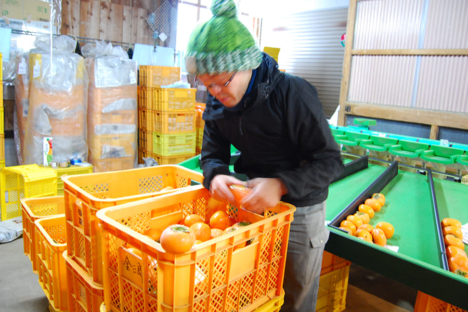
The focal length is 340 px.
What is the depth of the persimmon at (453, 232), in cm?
200.5
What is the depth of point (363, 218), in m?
2.111
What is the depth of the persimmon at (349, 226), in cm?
194.1
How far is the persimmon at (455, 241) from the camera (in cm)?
189.0
